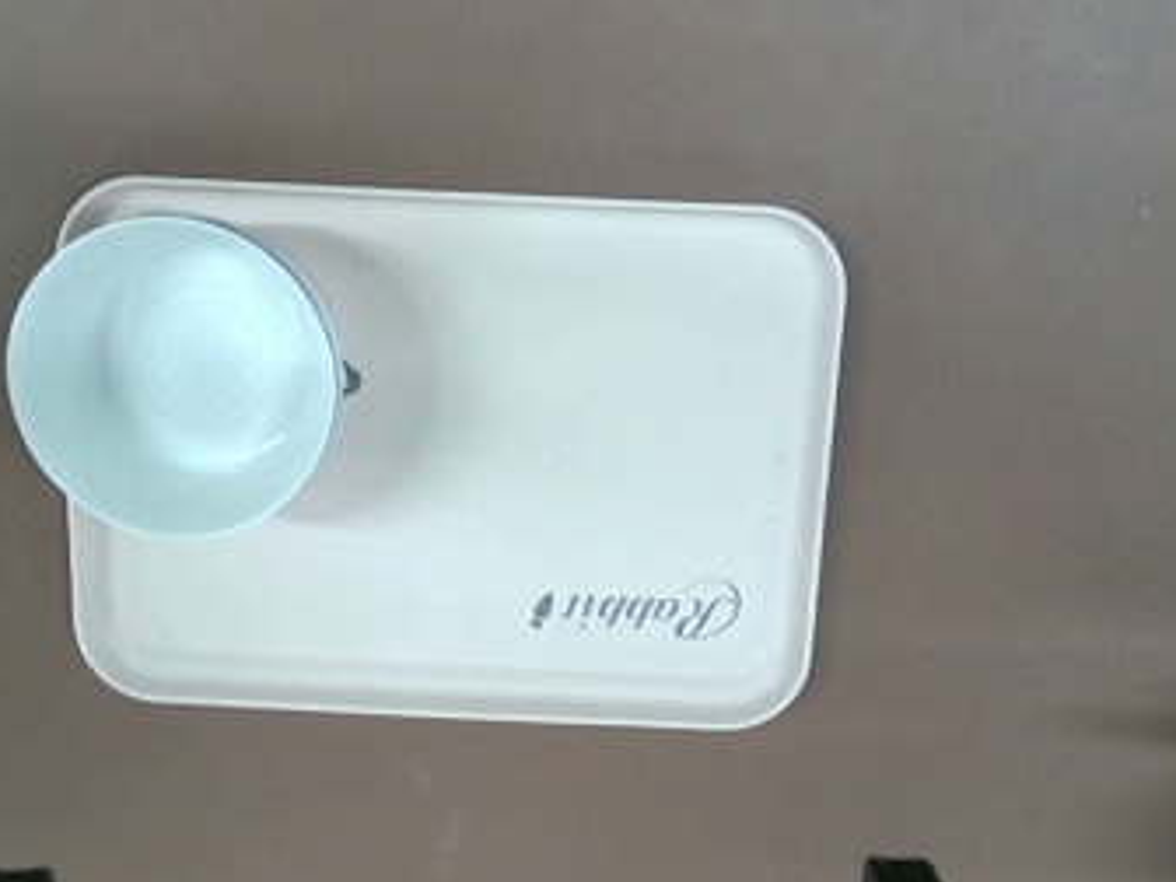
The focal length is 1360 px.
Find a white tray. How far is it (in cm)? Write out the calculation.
Position in the image: (554, 519)
Endpoints: (430, 716), (455, 195)
Span in pixels = sqrt((455 - 430)^2 + (716 - 195)^2) = 522 px
Actual span ≈ 22.3 cm
Depth = focal length * actual span / span in pixels = 1360 * 22.3 / 522 = 58.1 cm
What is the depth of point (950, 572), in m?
0.56
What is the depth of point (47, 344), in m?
0.50
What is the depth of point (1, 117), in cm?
52.6
